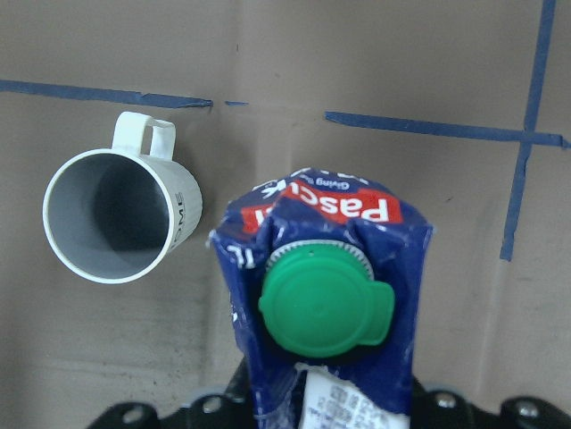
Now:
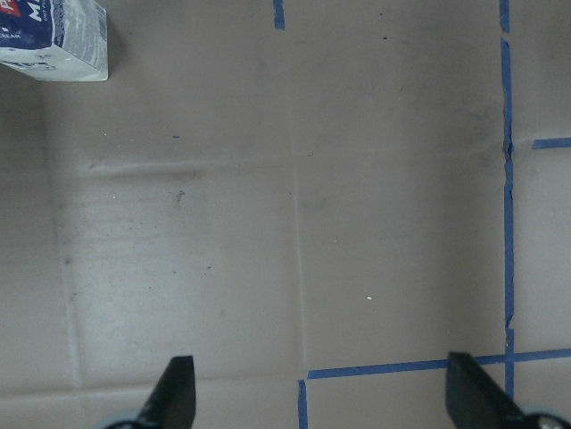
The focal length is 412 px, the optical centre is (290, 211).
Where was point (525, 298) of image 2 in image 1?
out of view
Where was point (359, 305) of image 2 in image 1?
out of view
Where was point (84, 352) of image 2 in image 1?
out of view
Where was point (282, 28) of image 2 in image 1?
[509, 259]
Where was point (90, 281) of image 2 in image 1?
out of view
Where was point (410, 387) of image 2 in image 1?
out of view
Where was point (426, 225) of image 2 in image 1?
out of view
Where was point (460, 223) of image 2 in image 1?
out of view
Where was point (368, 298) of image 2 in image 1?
out of view
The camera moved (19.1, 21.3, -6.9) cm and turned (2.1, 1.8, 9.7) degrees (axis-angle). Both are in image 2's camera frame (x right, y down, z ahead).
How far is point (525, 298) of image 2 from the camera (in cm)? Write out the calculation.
In image 1: out of view, so can't triangulate
Depth ≈ 46.7 cm
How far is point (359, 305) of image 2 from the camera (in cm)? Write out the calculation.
In image 1: out of view, so can't triangulate
Depth ≈ 45.9 cm
